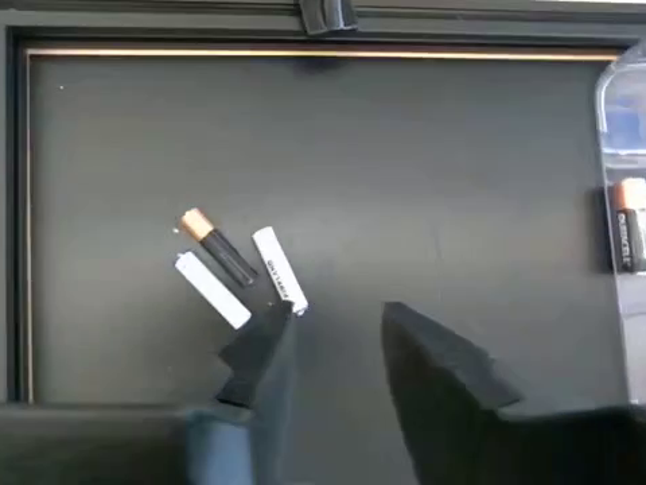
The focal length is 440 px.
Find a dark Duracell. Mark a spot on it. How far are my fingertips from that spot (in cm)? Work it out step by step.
Where the fingertips would meet: at (337, 322), depth ~ 11.0 cm
Dark Duracell: at (199, 227), depth ~ 21.3 cm
Forward = object depth - fingertip depth = 21.3 - 11.0 = 10.3 cm
Right of the fingertips ~ -5.8 cm
Down from the fingertips ~ -2.9 cm
Straight-line distance = sqrt(forward**2 + right**2 + down**2) = sqrt(10.3**2 + (-5.8)**2 + (-2.9)**2) = 12.2 cm
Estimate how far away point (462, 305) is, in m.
0.228
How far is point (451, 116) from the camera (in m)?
0.236
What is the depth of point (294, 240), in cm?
22.0
